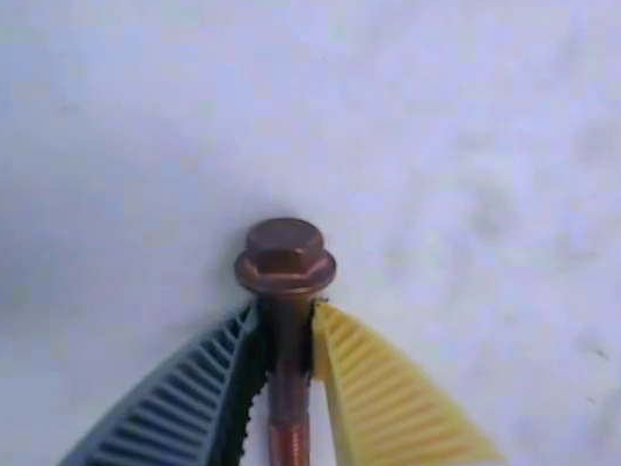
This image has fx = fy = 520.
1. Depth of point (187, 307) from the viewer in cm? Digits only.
11.7
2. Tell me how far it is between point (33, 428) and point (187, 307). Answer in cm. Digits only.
5.3
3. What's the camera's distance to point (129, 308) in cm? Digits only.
11.7
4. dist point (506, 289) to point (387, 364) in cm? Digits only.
3.3
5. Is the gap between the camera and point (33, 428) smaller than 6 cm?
nope
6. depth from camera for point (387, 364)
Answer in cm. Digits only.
10.0
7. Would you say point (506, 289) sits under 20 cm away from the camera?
yep
